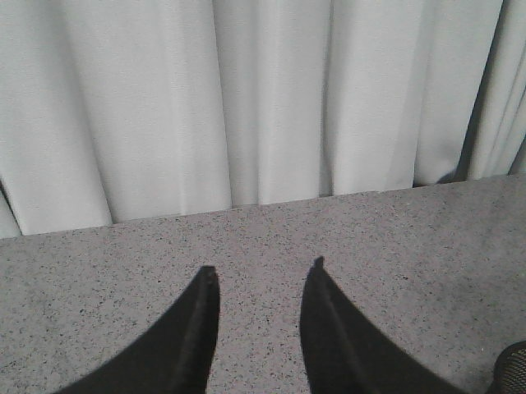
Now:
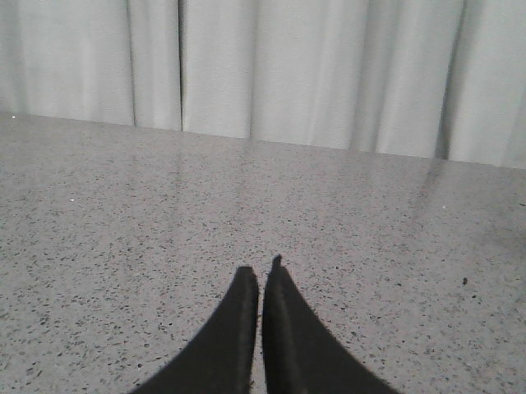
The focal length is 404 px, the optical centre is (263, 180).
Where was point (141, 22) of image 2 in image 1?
out of view
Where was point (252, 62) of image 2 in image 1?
[89, 142]
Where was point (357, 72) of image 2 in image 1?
[222, 134]
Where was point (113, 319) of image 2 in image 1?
out of view
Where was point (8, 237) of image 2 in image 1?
out of view
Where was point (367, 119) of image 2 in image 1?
[244, 169]
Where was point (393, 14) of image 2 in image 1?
[250, 59]
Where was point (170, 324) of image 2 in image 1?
out of view
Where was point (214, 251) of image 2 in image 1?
out of view
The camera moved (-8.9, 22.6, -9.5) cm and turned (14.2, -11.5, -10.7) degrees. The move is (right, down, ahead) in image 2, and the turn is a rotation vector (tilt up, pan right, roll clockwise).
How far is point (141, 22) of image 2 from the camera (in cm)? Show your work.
In image 1: out of view, so can't triangulate
Depth ~ 57.1 cm
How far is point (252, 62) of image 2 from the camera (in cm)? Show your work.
In image 1: (89, 142)
Lens distortion: small
Without the rotation = (89, 142) rotated by (-14.2, 11.5, 10.7) degrees = (179, 219)
Disparity in y = 219 - 62 = 157 px
Pixels from centre = 219 - 180 = 39 px
Depth = (focal length * move down - pixels from centre * move ahead) / disparity = (404 * 22.6 - 39 * (-9.5)) / 157 = (9130.4 - (-370.5)) / 157 = 9500.9 / 157 = 60.5 cm
